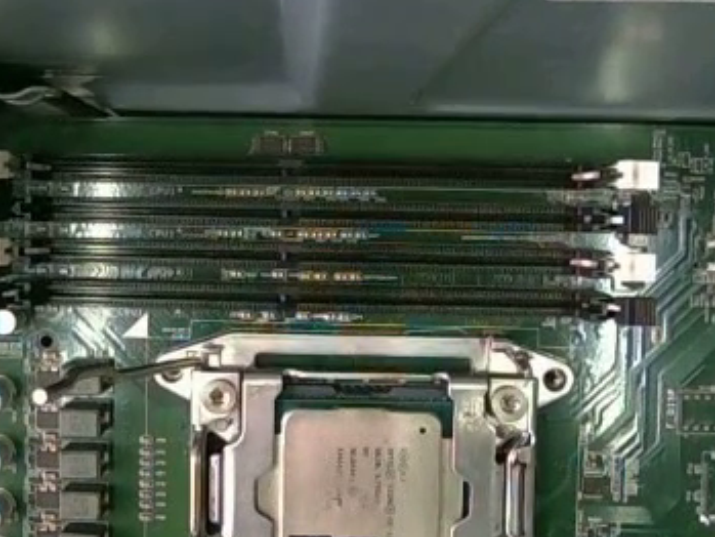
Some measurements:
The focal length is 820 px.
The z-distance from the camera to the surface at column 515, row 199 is 7.9in.
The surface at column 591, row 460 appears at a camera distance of 8.2in.
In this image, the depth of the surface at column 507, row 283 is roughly 7.9in.
